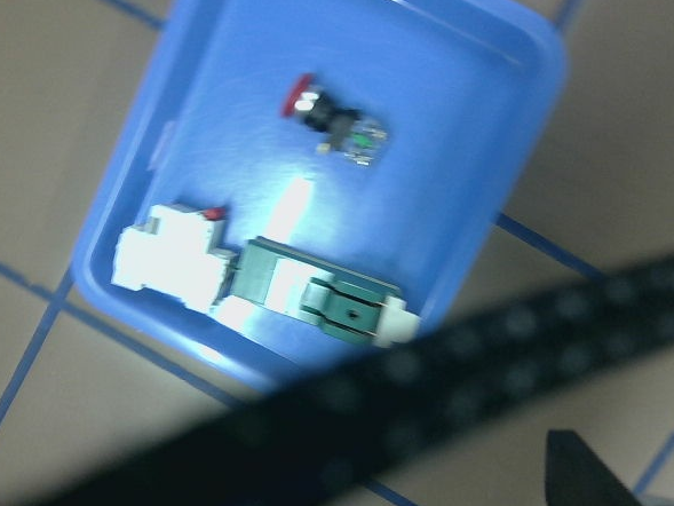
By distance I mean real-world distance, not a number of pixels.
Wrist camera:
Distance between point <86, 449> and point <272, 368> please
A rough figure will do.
181 mm
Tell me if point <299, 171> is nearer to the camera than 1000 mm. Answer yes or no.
Yes
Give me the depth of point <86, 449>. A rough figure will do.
445 mm
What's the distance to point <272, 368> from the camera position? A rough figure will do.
412 mm
